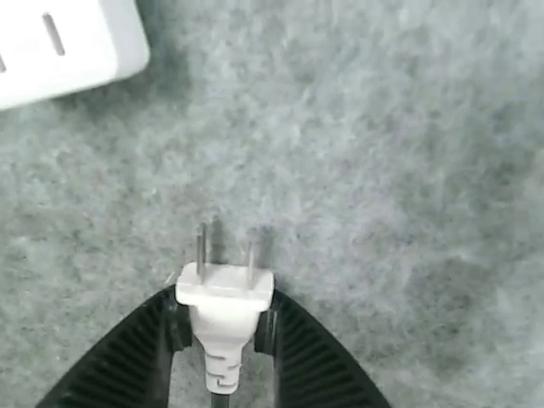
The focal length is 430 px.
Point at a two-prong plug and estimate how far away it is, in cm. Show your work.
Location: (223, 287)
Opposite edges: (178, 302), (253, 332)
Size in pixels = sqrt((253 - 178)**2 + (332 - 302)**2) = 81 px
Physical size ~ 2.1 cm
Depth = focal length * physical size / size in pixels = 430 * 2.1 / 81 = 11.1 cm
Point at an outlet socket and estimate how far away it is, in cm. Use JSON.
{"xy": [41, 43], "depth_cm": 7.3}
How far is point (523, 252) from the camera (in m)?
0.111
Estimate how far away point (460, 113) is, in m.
0.096
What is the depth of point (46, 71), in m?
0.075
